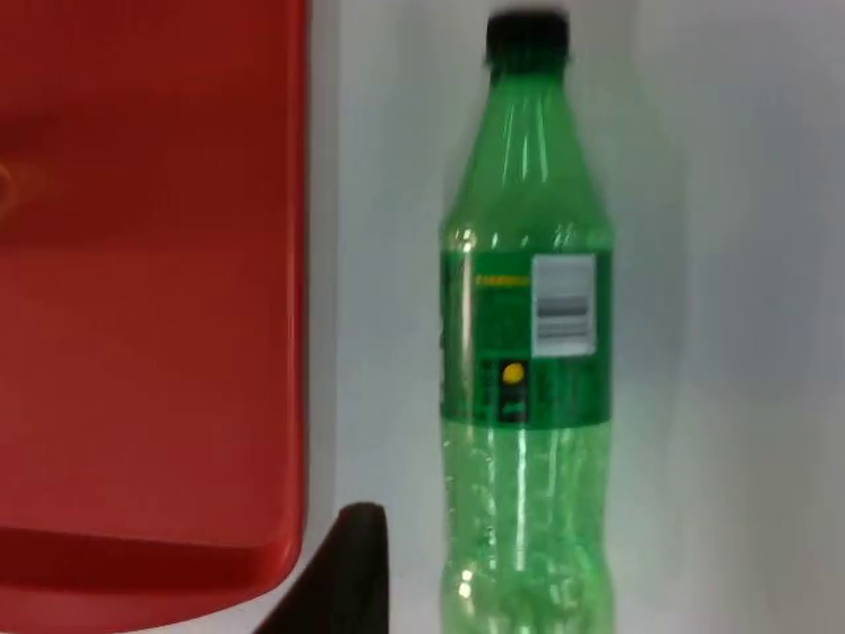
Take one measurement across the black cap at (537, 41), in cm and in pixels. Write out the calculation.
Actual size ≈ 3.0 cm
Opposite edges: (486, 46), (568, 39)
Apparent size = √((568 - 486)² + (46 - 39)²) = 82 px
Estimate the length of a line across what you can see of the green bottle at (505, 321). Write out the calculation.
Actual size ≈ 6.1 cm
Opposite edges: (441, 321), (611, 321)
Apparent size = 611 - 441 = 170 px
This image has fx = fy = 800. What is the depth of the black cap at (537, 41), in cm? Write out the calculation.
Distance = focal length × actual size / apparent size = 800 × 3.0 / 82 = 29.3 cm
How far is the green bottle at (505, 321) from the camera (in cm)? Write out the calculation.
Distance = focal length × actual size / apparent size = 800 × 6.1 / 170 = 28.7 cm
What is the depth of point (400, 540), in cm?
34.4
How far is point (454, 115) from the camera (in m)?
0.332
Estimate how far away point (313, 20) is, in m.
0.343
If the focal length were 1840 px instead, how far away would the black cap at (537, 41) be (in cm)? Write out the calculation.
Distance = focal length × actual size / apparent size = 1840 × 3.0 / 82 = 67.3 cm
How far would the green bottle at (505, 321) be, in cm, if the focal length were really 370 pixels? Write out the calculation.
Distance = focal length × actual size / apparent size = 370 × 6.1 / 170 = 13.3 cm
